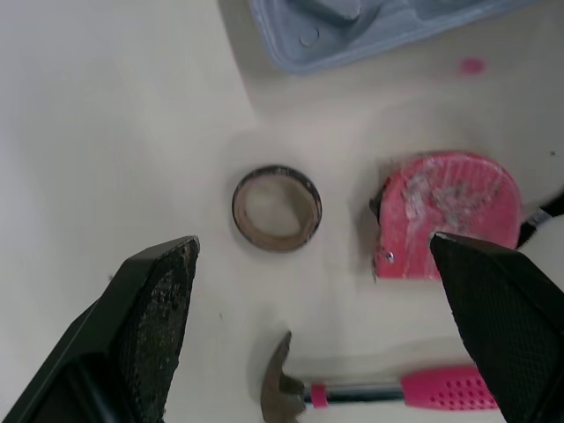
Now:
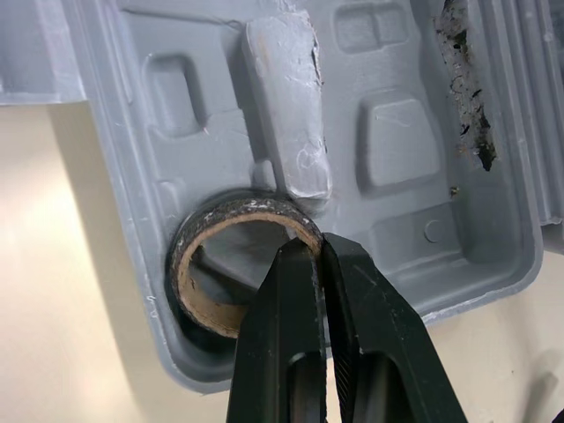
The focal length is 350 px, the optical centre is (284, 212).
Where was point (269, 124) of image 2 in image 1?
out of view
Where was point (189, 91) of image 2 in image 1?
out of view
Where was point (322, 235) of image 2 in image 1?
on the gripper
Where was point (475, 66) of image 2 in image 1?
out of view
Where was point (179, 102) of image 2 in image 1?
out of view
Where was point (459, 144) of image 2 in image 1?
out of view
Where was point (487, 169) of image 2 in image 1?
out of view
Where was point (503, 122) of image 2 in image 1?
out of view
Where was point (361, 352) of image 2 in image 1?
on the gripper
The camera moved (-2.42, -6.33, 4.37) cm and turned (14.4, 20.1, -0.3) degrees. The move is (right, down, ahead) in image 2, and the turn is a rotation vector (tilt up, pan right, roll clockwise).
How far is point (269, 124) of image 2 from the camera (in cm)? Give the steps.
In image 1: out of view, so can't triangulate
Estimated depth ≈ 9.9 cm
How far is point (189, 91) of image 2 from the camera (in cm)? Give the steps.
In image 1: out of view, so can't triangulate
Estimated depth ≈ 9.7 cm
